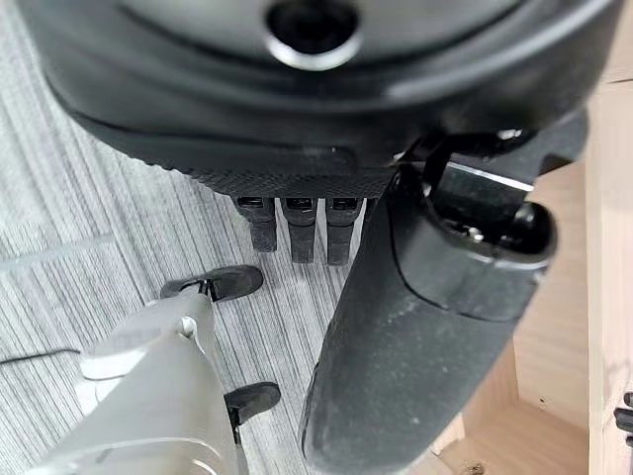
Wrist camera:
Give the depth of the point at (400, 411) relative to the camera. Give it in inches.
Depth: 2.8 in.

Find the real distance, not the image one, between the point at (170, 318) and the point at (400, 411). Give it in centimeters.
Estimated: 33.6 cm.

